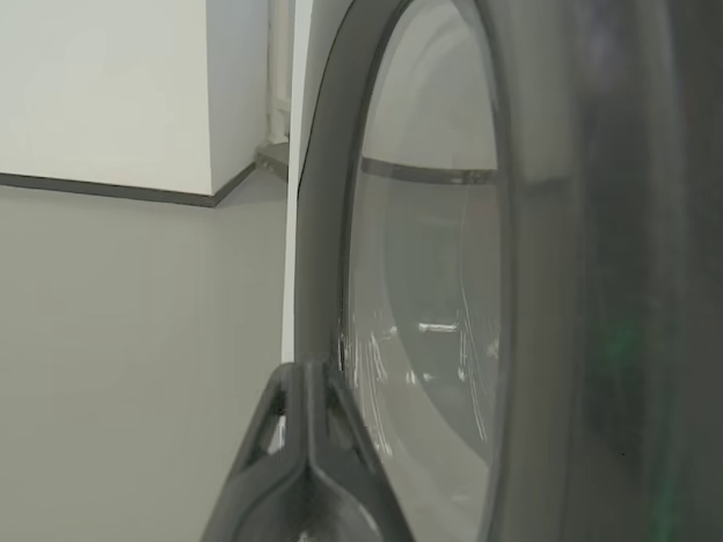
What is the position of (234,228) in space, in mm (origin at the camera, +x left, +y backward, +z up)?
(335, -1474, 114)

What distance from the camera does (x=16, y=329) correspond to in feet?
3.16

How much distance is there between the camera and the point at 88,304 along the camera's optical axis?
1070 millimetres

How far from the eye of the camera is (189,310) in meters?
1.10

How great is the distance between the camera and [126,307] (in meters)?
1.07

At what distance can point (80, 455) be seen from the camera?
28.69 inches

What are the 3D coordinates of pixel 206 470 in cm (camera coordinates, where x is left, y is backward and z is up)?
(20.6, -73.9, -26.6)

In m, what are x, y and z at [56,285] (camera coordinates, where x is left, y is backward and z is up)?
(0.632, -1.113, -0.028)

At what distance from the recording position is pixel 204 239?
1403 mm

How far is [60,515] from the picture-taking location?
0.64m

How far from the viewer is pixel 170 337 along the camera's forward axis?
100.6 centimetres

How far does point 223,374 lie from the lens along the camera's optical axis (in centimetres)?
93.1
